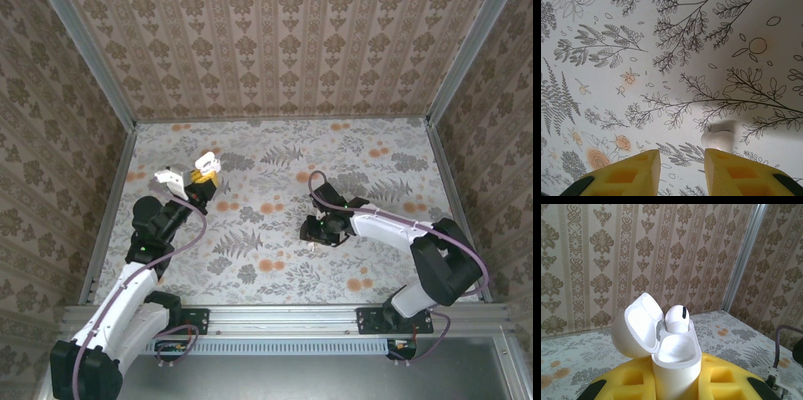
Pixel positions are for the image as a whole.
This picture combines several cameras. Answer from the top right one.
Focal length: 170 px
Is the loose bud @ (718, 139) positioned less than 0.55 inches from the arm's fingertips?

no

